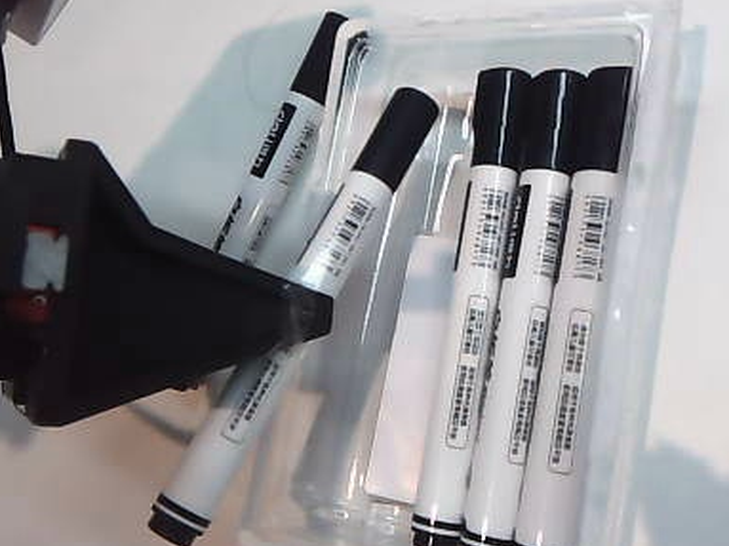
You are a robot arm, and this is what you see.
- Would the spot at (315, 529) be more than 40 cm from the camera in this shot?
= No
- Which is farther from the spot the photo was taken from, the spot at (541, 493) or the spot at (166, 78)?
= spot at (166, 78)
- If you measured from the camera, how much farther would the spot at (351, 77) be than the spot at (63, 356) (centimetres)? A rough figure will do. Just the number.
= 13
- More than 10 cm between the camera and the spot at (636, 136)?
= Yes
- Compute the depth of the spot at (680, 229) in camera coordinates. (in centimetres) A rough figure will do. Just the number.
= 25
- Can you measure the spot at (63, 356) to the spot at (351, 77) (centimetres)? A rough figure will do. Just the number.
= 16
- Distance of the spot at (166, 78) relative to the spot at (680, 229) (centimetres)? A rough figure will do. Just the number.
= 21
